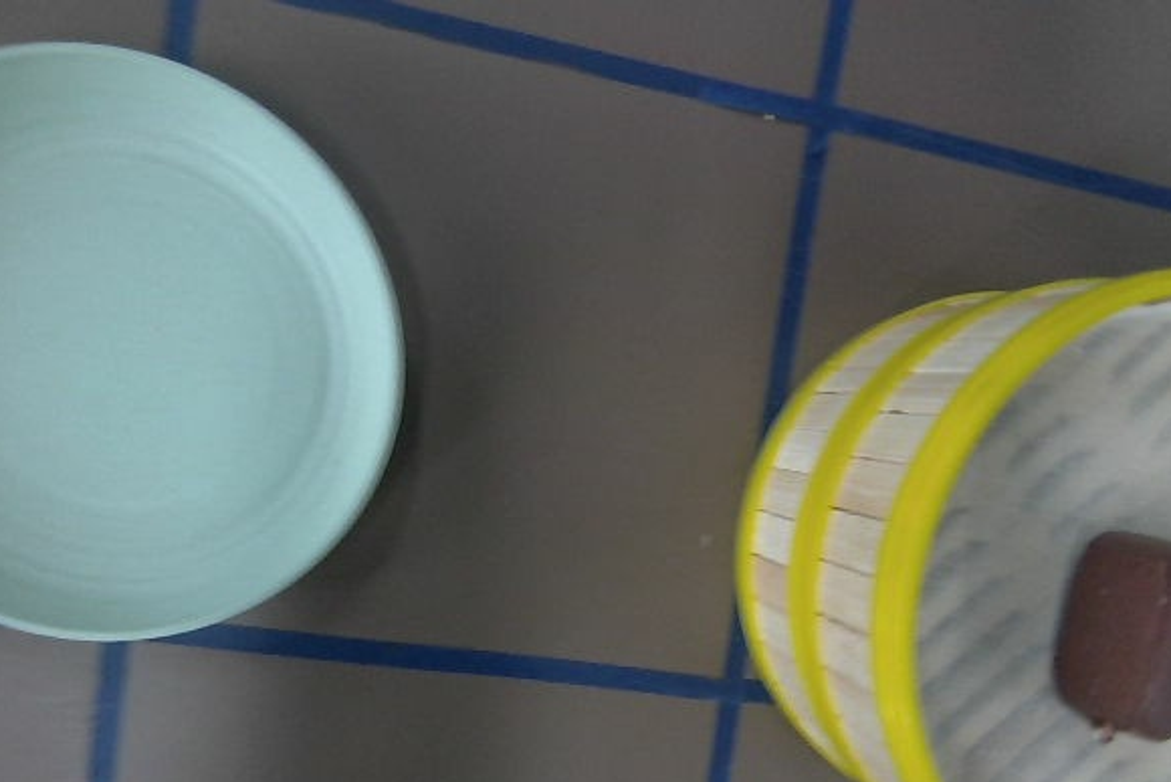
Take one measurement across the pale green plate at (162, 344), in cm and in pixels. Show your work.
Actual size ≈ 19.7 cm
Opposite edges: (162, 59), (162, 633)
Apparent size = 633 − 59 = 574 px
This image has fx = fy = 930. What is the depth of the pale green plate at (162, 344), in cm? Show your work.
Depth = focal length × actual size ÷ apparent size = 930 × 19.7 ÷ 574 = 31.9 cm
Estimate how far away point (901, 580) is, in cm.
27.3
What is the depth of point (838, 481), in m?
0.309
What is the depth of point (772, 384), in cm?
38.6
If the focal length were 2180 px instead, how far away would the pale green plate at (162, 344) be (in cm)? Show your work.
Depth = focal length × actual size ÷ apparent size = 2180 × 19.7 ÷ 574 = 74.8 cm
